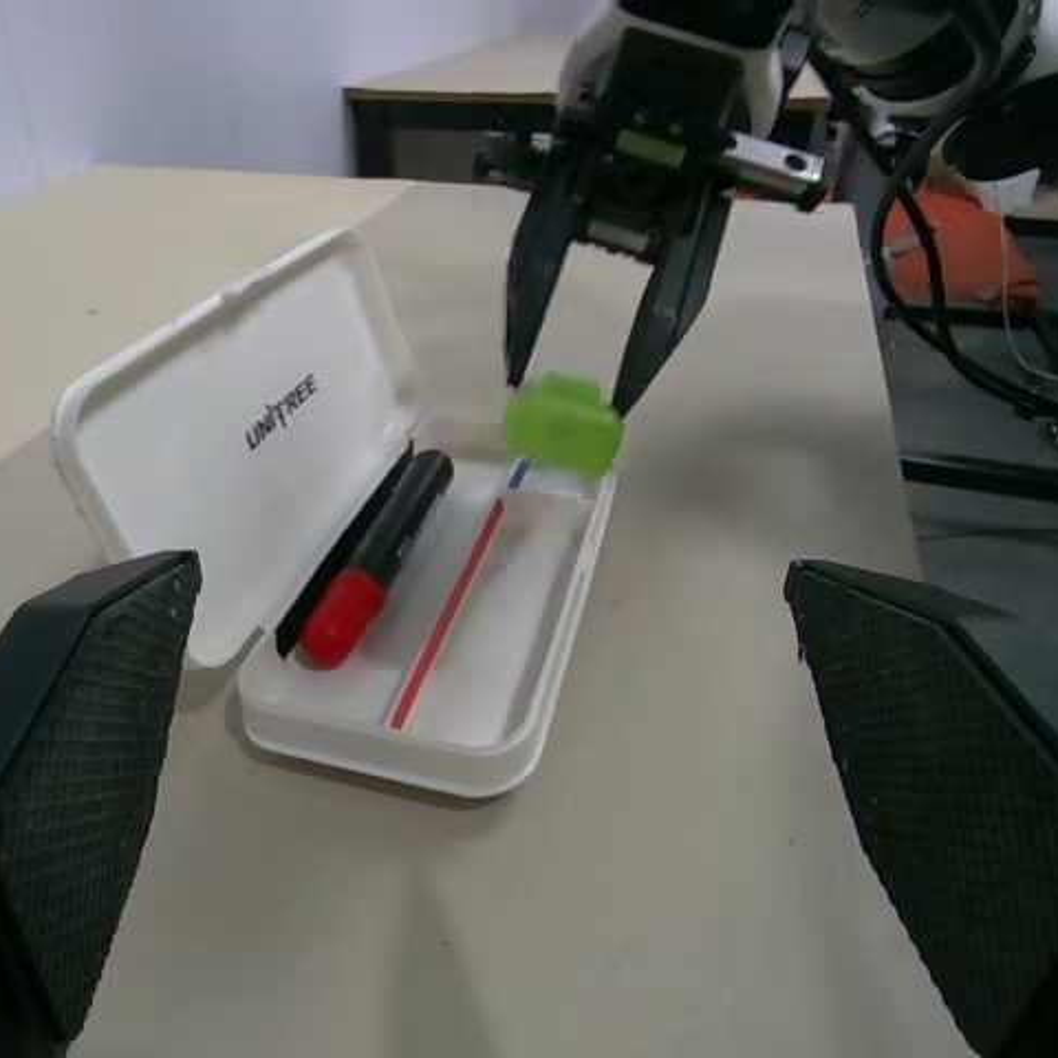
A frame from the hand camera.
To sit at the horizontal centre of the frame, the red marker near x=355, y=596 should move right.
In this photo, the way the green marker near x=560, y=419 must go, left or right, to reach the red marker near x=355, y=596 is left.
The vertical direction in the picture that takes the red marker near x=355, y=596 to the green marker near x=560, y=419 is up.
